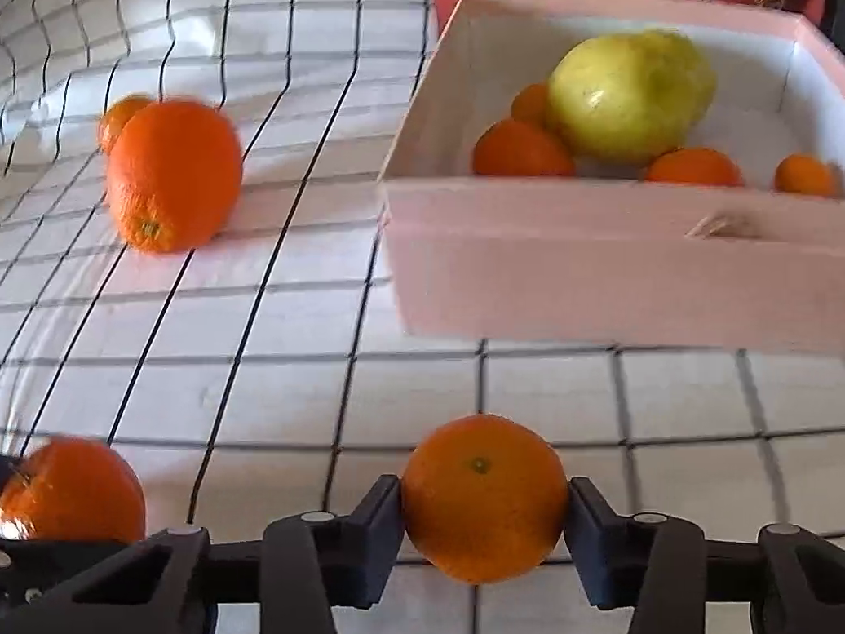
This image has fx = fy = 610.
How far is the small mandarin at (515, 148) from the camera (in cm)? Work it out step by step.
True size ≈ 3.8 cm
Edge pixels: (474, 148), (564, 148)
Size in the image = 564 - 474 = 90 px
Depth = focal length * true size / size in the image = 610 * 3.8 / 90 = 25.8 cm
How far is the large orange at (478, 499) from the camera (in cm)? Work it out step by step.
True size ≈ 3.4 cm
Edge pixels: (402, 499), (567, 499)
Size in the image = 567 - 402 = 165 px
Depth = focal length * true size / size in the image = 610 * 3.4 / 165 = 12.6 cm
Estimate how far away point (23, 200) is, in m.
0.33
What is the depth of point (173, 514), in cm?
18.0
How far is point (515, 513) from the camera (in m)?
0.12
